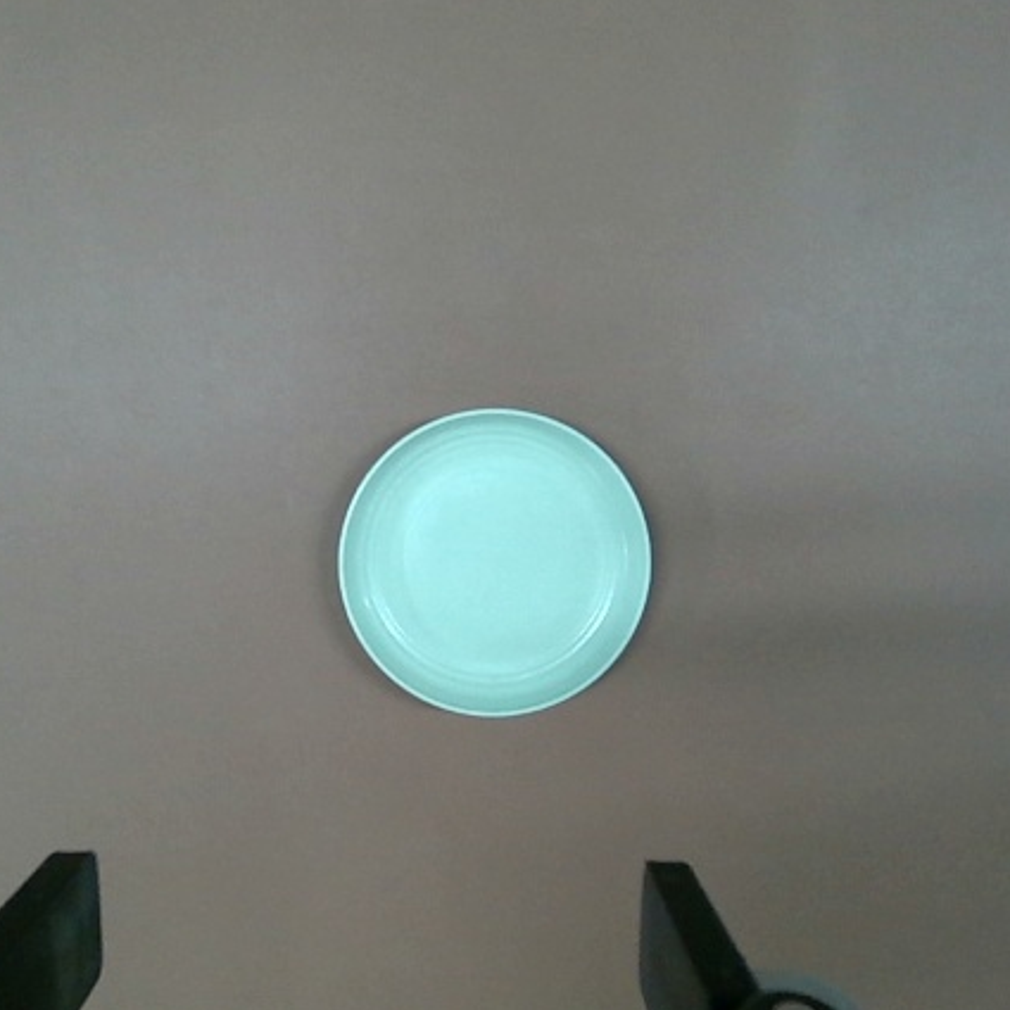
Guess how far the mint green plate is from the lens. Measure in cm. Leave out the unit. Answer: 61.2
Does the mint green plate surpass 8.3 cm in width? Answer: yes
